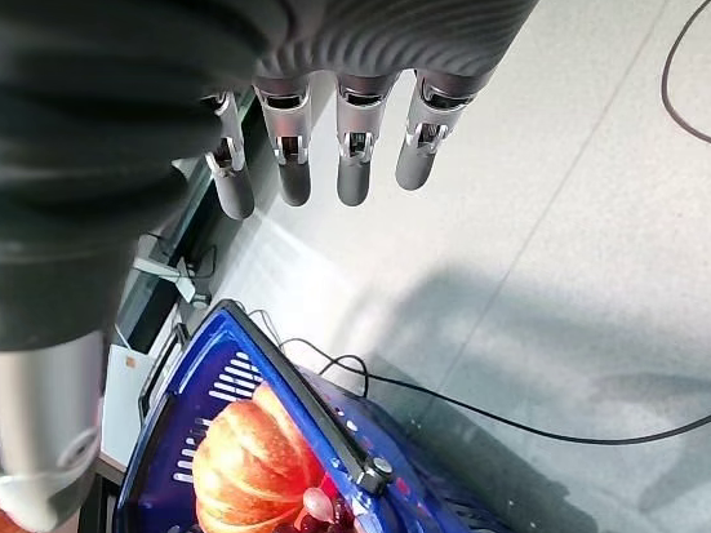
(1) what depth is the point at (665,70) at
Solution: about 637 millimetres
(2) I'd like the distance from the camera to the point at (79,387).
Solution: about 66 millimetres
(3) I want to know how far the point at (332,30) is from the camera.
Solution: about 72 millimetres
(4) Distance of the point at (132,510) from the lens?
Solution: about 490 millimetres
